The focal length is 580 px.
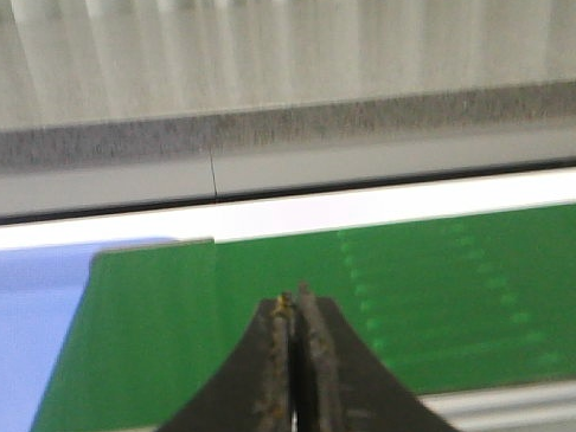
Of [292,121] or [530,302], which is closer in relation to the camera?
[530,302]

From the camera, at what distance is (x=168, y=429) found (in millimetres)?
69

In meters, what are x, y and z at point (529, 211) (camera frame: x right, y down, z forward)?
(0.155, -0.003, 0.376)

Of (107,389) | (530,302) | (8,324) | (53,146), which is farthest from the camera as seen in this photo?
(53,146)

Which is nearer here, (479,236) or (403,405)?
(403,405)

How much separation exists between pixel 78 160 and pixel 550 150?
0.454 m

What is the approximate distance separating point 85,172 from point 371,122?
0.884ft

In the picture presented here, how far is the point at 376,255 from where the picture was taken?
0.343 m

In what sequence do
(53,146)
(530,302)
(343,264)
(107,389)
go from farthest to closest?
1. (53,146)
2. (343,264)
3. (530,302)
4. (107,389)

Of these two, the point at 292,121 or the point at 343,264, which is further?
the point at 292,121

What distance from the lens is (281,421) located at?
2.81 inches

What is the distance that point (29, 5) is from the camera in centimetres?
102.5

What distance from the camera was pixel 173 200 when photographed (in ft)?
1.869

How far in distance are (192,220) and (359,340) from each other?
0.458 m

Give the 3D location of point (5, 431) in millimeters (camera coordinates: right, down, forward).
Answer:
(-159, 121, 335)

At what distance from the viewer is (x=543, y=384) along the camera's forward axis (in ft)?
0.832

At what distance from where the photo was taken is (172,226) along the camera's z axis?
0.534 m

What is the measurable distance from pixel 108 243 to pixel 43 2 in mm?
750

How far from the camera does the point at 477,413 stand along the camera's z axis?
251 millimetres

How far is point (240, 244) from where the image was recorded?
1.196 ft

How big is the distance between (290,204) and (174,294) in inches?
9.81

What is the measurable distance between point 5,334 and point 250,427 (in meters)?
0.395

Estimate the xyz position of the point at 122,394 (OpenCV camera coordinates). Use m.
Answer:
(-0.072, 0.078, 0.260)
